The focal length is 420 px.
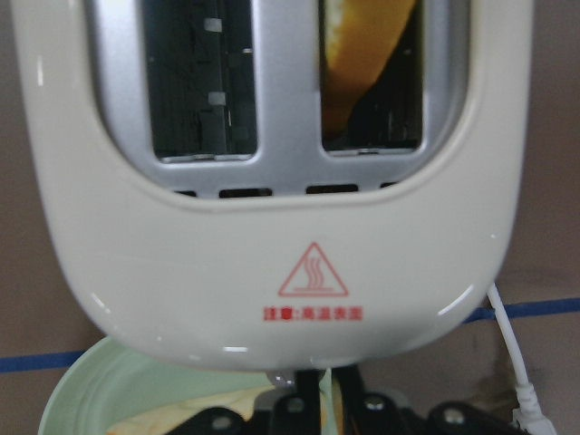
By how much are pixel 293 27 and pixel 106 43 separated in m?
0.044

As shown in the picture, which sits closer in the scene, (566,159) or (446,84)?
(446,84)

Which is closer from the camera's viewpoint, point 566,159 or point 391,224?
point 391,224

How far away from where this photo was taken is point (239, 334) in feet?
0.355

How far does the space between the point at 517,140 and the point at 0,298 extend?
29.1 centimetres

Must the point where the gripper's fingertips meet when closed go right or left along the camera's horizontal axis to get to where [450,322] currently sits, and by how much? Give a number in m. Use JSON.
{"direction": "right", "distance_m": 0.032}

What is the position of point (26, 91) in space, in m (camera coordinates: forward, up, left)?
(0.099, 0.029, 0.064)

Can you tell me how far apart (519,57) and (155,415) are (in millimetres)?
258

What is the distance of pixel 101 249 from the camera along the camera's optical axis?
0.338 ft

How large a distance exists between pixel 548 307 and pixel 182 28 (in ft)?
0.936

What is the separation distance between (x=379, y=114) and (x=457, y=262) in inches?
1.84

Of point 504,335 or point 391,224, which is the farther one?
point 504,335

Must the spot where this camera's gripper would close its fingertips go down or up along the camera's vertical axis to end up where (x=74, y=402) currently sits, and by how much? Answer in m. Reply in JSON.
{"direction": "down", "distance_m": 0.055}

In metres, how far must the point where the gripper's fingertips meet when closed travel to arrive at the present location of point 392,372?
0.141

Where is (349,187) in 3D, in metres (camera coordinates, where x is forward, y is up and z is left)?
(0.108, 0.007, -0.014)

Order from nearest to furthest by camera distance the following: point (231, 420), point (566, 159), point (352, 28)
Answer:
point (352, 28) → point (231, 420) → point (566, 159)

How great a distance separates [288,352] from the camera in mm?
110

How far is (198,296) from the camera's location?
10.6 cm

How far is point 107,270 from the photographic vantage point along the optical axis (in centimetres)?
10.4

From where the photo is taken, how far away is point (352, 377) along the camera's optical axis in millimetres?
129

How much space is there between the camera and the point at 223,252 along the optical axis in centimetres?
10.5

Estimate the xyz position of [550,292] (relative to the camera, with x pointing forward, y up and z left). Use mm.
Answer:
(281, -52, -172)

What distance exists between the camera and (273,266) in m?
0.106

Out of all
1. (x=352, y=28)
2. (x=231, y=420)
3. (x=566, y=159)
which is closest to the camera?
(x=352, y=28)

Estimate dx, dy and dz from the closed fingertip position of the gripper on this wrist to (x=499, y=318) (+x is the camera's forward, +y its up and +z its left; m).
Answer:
(0.119, -0.009, -0.125)

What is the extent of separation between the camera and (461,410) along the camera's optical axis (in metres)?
0.105

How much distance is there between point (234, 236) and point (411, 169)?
49mm
